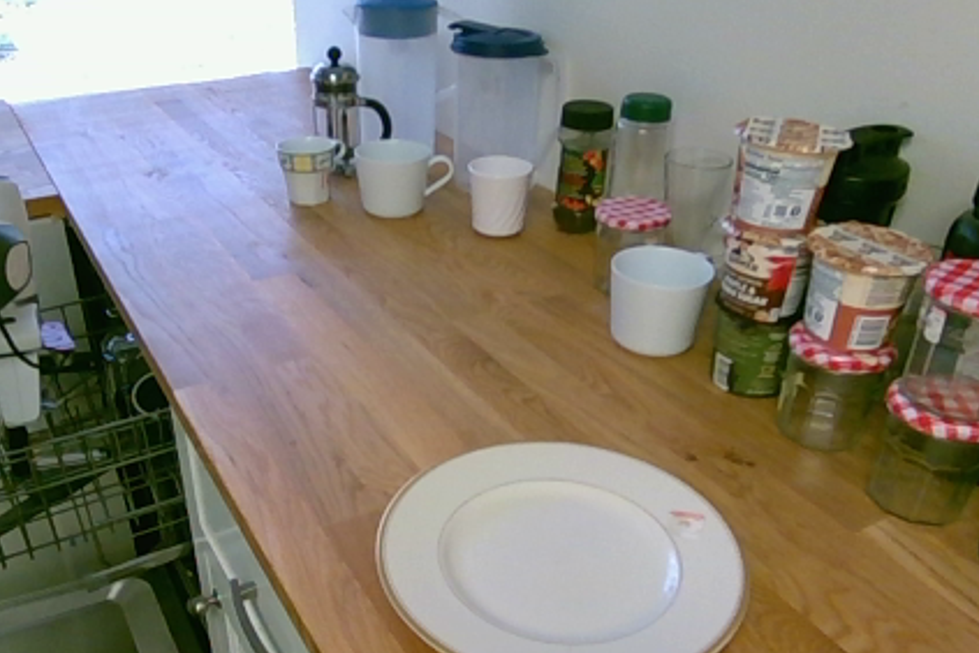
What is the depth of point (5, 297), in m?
0.890
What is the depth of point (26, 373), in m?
0.951
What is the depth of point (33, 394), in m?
0.959
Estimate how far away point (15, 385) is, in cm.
94.7
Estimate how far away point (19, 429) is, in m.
1.044
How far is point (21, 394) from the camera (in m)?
0.952
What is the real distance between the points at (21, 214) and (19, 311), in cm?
10.5
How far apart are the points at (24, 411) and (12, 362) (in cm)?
5.4
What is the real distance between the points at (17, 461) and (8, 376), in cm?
16.4
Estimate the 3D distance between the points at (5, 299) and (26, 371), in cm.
9.2
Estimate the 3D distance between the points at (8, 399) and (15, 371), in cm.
3.1
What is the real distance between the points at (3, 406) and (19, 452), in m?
0.130
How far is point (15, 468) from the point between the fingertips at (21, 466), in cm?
1.3
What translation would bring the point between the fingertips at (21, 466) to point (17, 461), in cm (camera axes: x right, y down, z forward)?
0.1, -0.7, -1.6
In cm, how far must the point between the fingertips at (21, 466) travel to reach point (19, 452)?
2.8
